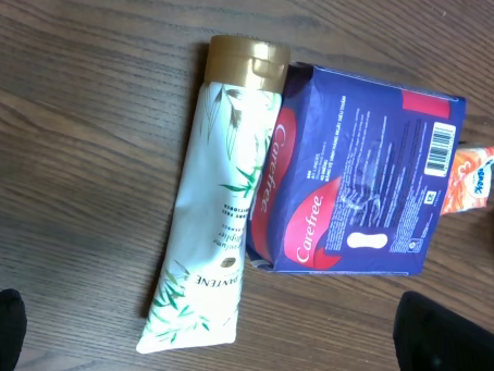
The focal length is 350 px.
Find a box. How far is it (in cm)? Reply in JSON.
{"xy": [345, 215], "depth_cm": 21.0}
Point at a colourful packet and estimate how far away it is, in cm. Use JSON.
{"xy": [476, 158], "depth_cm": 26.1}
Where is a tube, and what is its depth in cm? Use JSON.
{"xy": [193, 317], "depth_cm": 23.1}
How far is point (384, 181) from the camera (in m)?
0.210
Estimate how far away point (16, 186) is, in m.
0.218
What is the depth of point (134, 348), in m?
0.261
